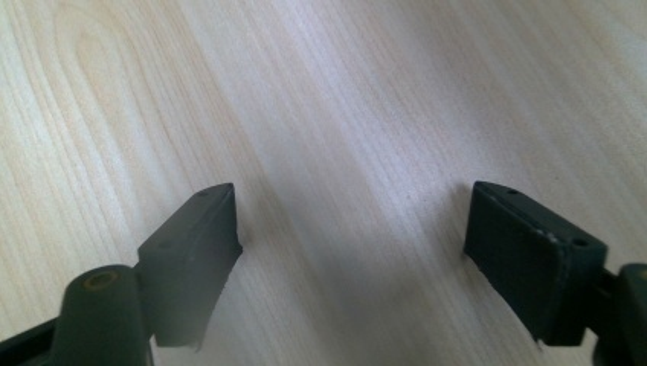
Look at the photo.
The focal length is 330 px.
Can you estimate how far the spot at pixel (600, 293) is from the spot at pixel (420, 186)? Report lengths in inches.
2.1

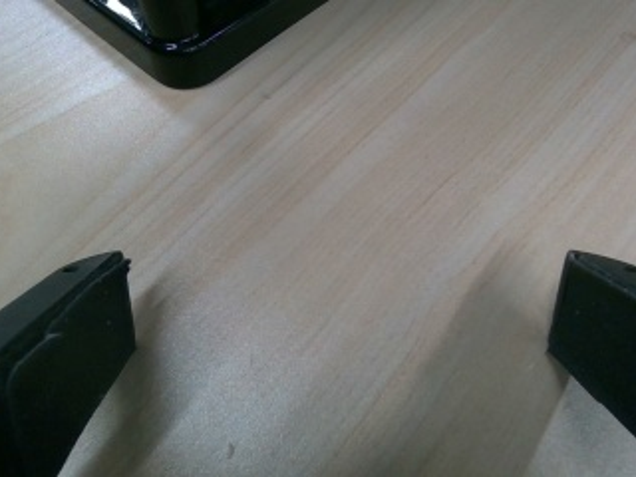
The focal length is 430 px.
Can you estimate how far the spot at pixel (124, 434) is from the spot at pixel (487, 334)? Report lengths in inches.
3.2

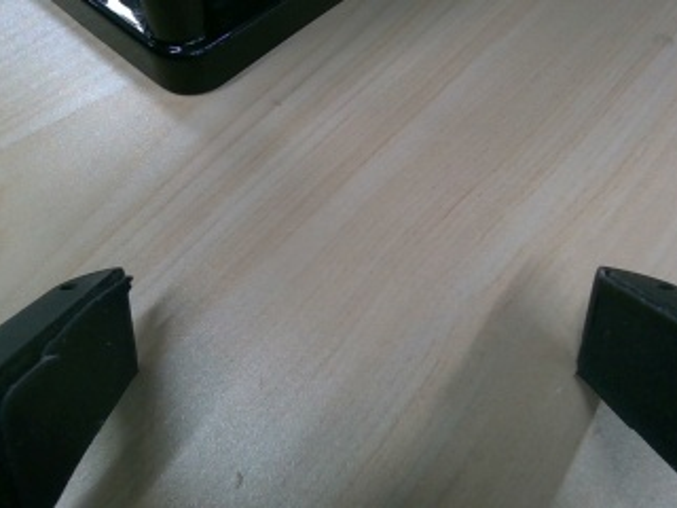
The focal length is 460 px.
Can you estimate how far the spot at pixel (572, 428) is from the spot at pixel (496, 51)? Report lengths in inches.
4.3

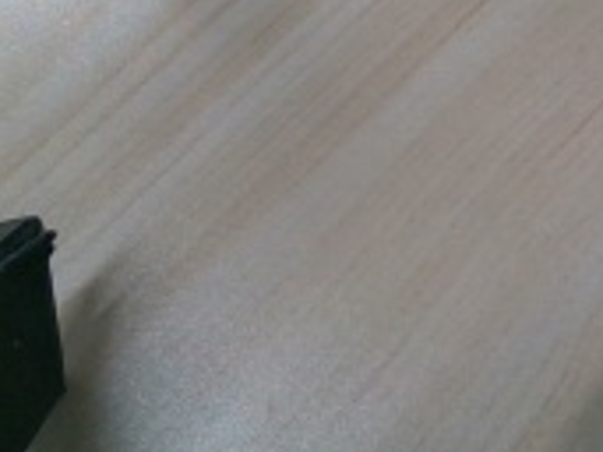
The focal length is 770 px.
Can you estimate how far the spot at pixel (301, 308) is from the spot at pixel (15, 305)? Report lengths in inches.
1.5

